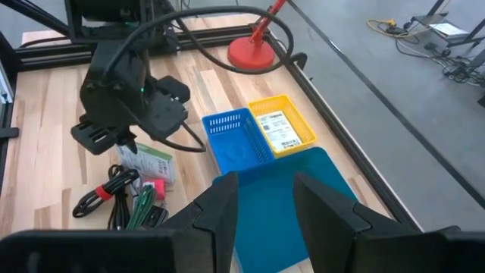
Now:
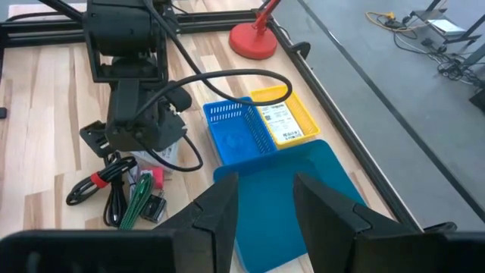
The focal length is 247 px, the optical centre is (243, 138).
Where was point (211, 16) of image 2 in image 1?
[210, 32]
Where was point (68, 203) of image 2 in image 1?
[74, 216]
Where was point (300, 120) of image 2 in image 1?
[298, 129]
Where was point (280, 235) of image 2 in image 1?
[280, 243]
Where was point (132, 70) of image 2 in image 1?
moved
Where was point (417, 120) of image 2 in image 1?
[423, 124]
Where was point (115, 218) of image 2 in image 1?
[119, 229]
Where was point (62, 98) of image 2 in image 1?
[70, 117]
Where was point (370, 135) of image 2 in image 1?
[376, 141]
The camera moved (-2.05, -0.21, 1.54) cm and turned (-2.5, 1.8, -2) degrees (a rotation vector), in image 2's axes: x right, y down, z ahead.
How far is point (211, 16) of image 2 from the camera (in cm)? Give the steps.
In image 1: (210, 32)
Lens distortion: small
With the camera's turn undone = (210, 32) rotated by (2.5, -1.8, 2) degrees = (205, 17)
Parallax in x = 205 − 211 = -6 px, too small to triangulate
Depth by eye ≈ 78.4 cm
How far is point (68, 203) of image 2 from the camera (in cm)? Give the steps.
In image 1: (74, 216)
Lens distortion: small
With the camera's turn undone = (74, 216) rotated by (2.5, -1.8, 2) degrees = (62, 200)
Parallax in x = 62 − 68 = -6 px, too small to triangulate
Depth by eye ≈ 41.2 cm
